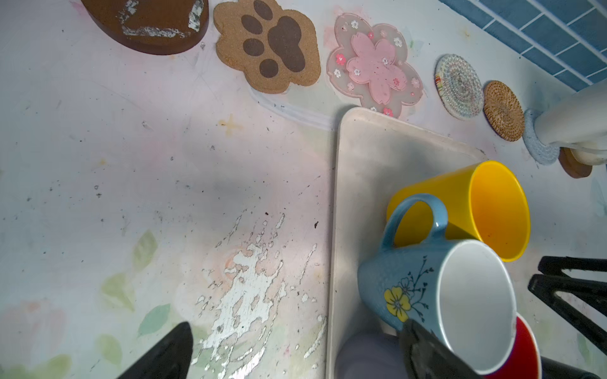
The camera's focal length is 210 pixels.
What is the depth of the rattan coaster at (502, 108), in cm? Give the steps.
Physical size ≈ 10.8 cm
Edges: (489, 82), (517, 139)
Apparent size = √((517 - 489)² + (139 - 82)²) = 64 px
Distance = focal length × physical size / apparent size = 210 × 10.8 / 64 = 35.4 cm
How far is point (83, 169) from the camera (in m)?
0.171
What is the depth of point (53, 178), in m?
0.164
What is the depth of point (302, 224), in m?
0.226
